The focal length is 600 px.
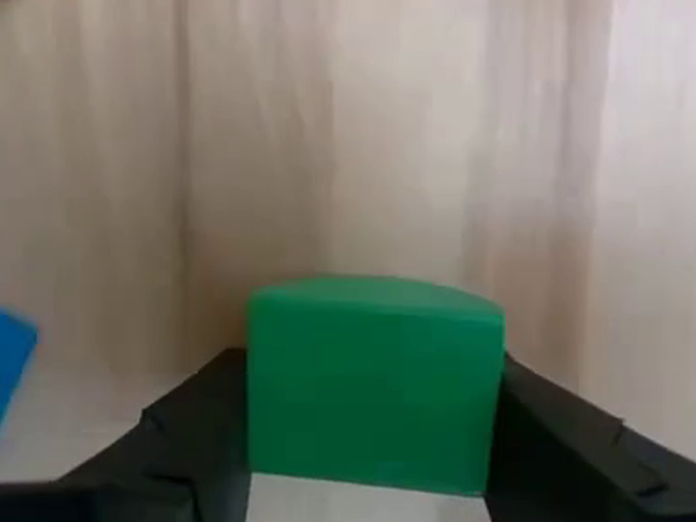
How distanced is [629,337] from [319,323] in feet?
0.195

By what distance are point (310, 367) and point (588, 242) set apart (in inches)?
2.14

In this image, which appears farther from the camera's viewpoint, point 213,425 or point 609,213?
point 609,213

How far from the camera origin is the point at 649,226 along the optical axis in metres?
0.105

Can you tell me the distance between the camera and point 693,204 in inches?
4.13

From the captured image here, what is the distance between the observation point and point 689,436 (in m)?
0.112

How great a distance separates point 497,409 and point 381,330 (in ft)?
0.069

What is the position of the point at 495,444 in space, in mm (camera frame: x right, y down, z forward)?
(22, 27, 89)

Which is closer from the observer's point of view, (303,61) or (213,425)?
(213,425)

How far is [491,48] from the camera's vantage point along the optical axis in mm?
99

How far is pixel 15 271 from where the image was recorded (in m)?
0.099

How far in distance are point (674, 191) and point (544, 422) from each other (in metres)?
0.053

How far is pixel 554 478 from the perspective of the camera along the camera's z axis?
74 mm

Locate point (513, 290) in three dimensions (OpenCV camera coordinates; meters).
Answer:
(0.029, 0.005, 0.105)

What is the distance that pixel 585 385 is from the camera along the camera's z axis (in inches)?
4.27

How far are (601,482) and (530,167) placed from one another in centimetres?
5.5

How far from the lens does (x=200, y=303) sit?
0.102 m

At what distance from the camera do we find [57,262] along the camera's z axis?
9.9 centimetres

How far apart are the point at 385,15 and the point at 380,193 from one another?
0.029 meters

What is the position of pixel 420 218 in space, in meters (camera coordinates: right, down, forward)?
(0.012, -0.007, 0.102)

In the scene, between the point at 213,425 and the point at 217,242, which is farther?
the point at 217,242
